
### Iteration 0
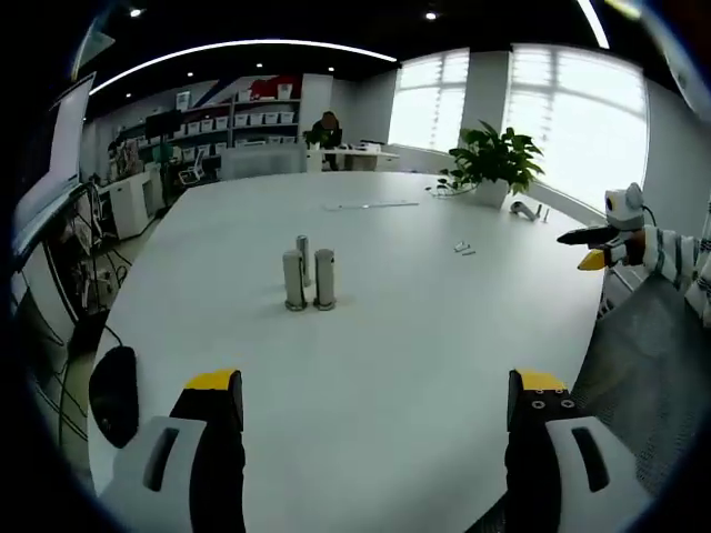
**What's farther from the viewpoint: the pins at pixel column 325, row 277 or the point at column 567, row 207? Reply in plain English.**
The point at column 567, row 207 is the farther one.

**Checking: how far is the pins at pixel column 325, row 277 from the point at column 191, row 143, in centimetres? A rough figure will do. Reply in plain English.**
It comes to 515 cm.

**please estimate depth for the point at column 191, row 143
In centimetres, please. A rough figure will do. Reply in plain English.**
The depth is 307 cm.


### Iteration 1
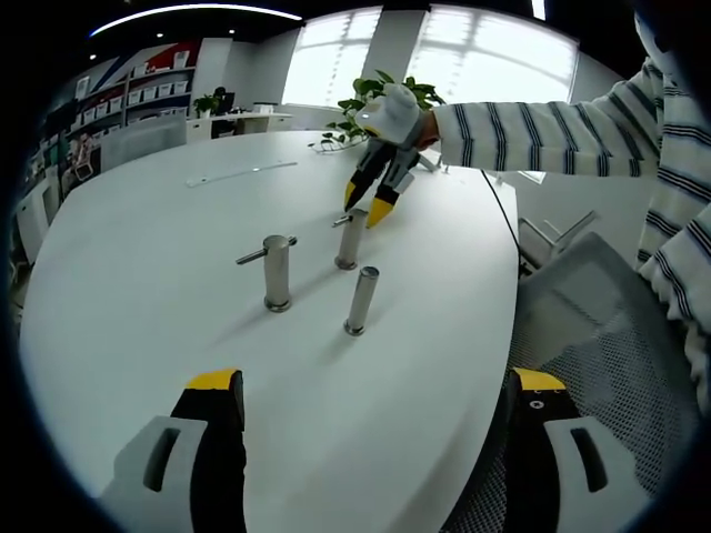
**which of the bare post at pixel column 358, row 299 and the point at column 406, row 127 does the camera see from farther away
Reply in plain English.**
That would be the point at column 406, row 127.

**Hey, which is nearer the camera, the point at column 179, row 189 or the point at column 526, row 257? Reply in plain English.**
It looks like the point at column 179, row 189 is nearer.

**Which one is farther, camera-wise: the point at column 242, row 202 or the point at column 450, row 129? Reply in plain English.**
The point at column 242, row 202, by depth.


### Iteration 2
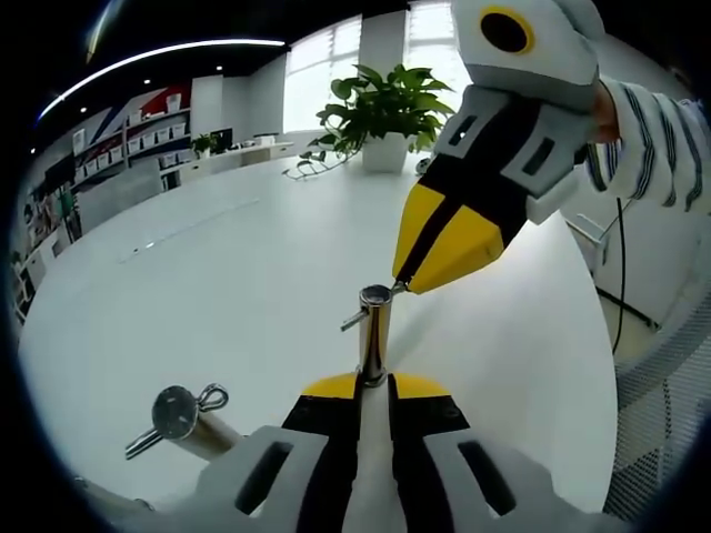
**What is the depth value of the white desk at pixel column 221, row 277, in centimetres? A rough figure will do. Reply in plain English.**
It's roughly 20 cm from the lens.

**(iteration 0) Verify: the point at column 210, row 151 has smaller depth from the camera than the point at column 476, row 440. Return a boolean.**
false

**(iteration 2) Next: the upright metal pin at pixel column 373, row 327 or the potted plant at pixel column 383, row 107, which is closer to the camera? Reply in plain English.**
That's the upright metal pin.

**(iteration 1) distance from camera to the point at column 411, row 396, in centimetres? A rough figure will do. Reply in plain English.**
Close to 16 cm.

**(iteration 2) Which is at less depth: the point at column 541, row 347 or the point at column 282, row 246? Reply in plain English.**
The point at column 541, row 347, by the look of it.

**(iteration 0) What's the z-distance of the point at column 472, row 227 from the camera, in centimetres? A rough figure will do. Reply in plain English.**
It's about 57 cm away.

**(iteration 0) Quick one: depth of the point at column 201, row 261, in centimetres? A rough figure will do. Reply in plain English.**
The depth is 30 cm.

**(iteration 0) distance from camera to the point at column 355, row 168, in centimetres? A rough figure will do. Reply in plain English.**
341 cm, roughly.

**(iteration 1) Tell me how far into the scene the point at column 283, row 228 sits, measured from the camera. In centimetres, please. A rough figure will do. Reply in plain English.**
Its depth is about 29 cm.

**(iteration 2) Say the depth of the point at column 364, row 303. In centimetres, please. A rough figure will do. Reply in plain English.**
Looks like 9 cm.

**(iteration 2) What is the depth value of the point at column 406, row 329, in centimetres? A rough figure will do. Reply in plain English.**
It's roughly 16 cm from the lens.

